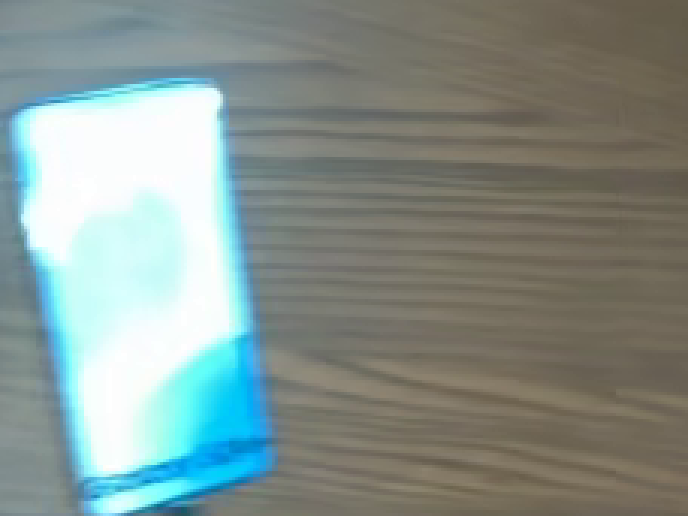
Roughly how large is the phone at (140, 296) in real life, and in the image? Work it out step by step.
True span ~ 15.7 cm
Edges: (110, 88), (171, 503)
Span in the image = sqrt((171 - 110)**2 + (503 - 88)**2) = 419 px
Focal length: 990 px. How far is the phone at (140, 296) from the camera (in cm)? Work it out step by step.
Depth = focal length * true span / span in the image = 990 * 15.7 / 419 = 37.1 cm
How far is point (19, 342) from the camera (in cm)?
36.0
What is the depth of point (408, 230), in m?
0.42
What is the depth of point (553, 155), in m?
0.45
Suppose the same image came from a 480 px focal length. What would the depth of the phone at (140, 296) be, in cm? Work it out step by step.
Depth = focal length * true span / span in the image = 480 * 15.7 / 419 = 18.0 cm
